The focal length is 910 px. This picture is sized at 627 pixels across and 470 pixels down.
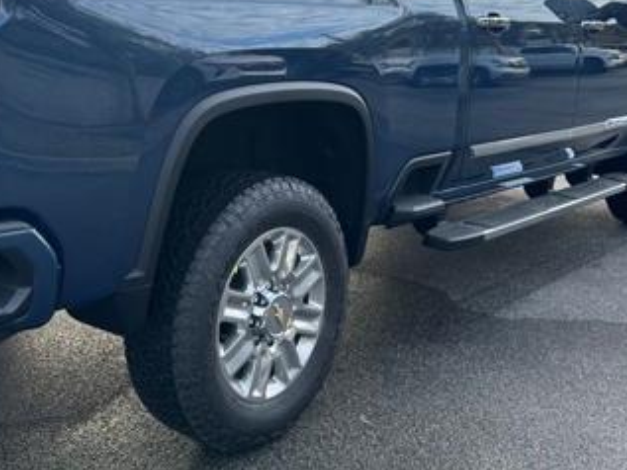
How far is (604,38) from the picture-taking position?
15.9 feet

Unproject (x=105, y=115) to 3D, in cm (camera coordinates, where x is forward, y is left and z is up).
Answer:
(229, 54, 31)

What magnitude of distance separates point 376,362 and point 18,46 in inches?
86.1

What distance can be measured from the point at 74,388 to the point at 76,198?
1.33 meters

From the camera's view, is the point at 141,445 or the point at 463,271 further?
the point at 463,271

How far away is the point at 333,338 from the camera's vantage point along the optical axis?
10.5ft

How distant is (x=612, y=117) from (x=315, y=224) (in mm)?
2716

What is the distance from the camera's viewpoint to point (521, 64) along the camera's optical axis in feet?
13.4

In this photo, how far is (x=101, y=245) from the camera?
2391 millimetres

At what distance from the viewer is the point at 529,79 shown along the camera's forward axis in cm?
417

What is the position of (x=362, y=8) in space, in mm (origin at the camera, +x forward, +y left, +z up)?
(3156, -173, 791)

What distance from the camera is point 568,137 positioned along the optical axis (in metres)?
4.70

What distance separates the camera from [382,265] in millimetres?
5102

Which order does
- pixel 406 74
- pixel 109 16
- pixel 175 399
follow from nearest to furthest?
pixel 109 16, pixel 175 399, pixel 406 74

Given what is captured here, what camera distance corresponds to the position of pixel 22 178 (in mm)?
2153

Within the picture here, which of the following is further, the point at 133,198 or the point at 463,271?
the point at 463,271

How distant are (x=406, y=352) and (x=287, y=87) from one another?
1.51 m

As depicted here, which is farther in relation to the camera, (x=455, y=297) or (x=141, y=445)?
(x=455, y=297)

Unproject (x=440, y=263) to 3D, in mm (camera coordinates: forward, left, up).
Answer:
(5211, -696, -153)

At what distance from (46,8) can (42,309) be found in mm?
750

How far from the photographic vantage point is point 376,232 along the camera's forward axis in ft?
19.0

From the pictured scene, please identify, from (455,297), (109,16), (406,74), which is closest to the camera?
(109,16)

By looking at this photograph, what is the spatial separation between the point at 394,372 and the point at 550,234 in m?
2.58
